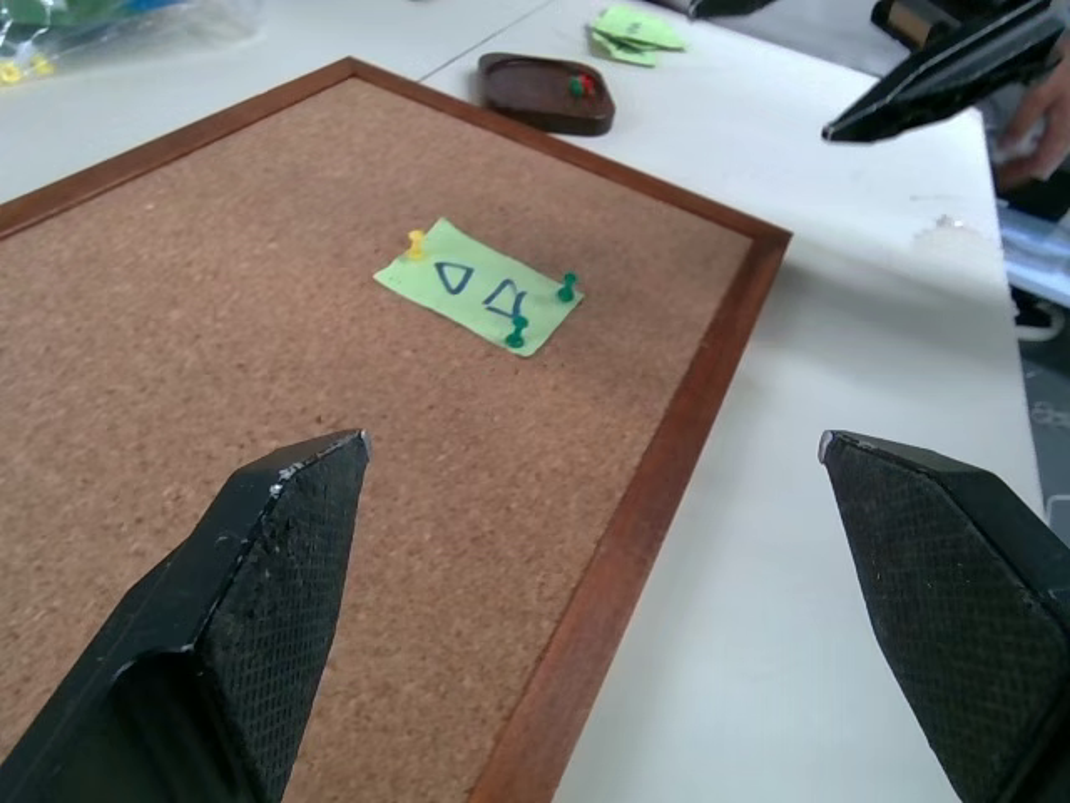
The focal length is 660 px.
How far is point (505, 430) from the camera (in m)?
0.242
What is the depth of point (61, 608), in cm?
17.8
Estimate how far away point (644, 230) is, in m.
0.347
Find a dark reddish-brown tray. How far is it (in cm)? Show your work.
Position in the image: (547, 92)
Endpoints: (476, 86), (614, 103)
Span in pixels = √((614 − 476)² + (103 − 86)²) = 139 px
Real span ≈ 9.2 cm
Depth = focal length × real span ÷ span in pixels = 660 × 9.2 ÷ 139 = 43.7 cm
